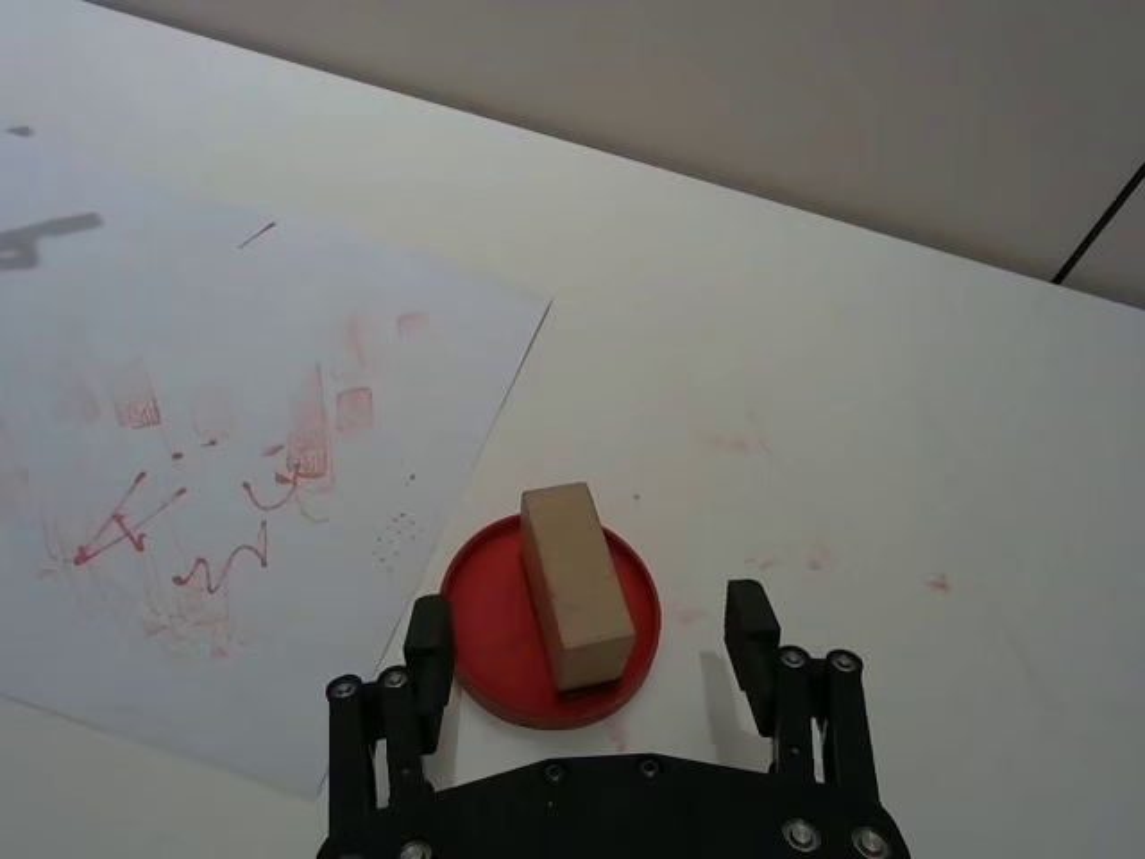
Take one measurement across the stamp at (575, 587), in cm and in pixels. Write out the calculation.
True size ≈ 5.6 cm
Opposite edges: (548, 487), (602, 682)
Size in pixels = √((602 − 548)² + (682 − 487)²) = 202 px
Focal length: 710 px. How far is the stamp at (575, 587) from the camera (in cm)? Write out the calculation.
Distance from the camera = focal length × true size / size in pixels = 710 × 5.6 / 202 = 19.7 cm
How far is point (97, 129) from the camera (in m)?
0.323
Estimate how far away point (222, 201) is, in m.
0.304
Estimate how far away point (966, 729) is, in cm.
22.0
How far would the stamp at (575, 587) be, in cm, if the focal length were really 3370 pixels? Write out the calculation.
Distance from the camera = focal length × true size / size in pixels = 3370 × 5.6 / 202 = 93.4 cm
